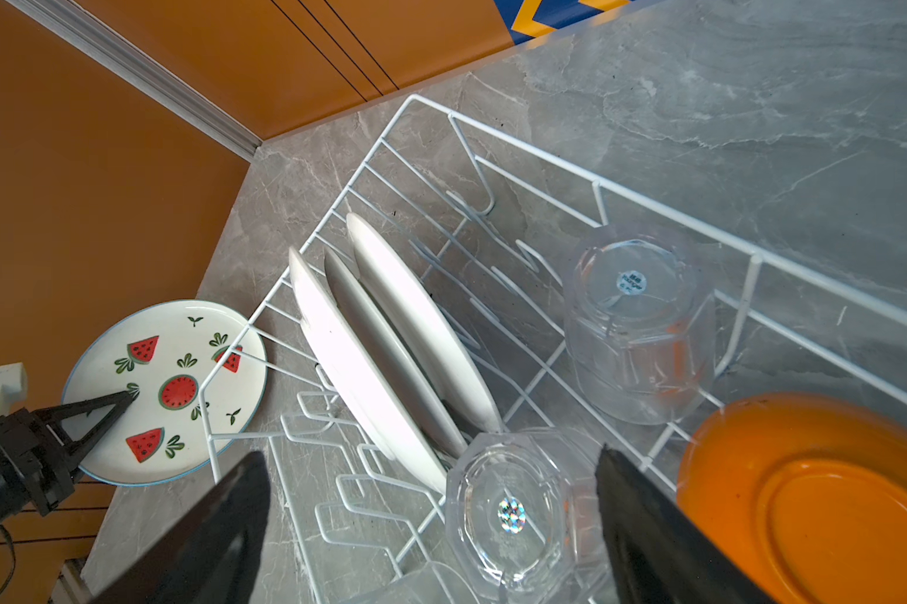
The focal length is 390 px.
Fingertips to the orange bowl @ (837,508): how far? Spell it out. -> seventeen centimetres
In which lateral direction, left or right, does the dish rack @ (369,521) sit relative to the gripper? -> left
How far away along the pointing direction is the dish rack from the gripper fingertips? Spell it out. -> fifteen centimetres
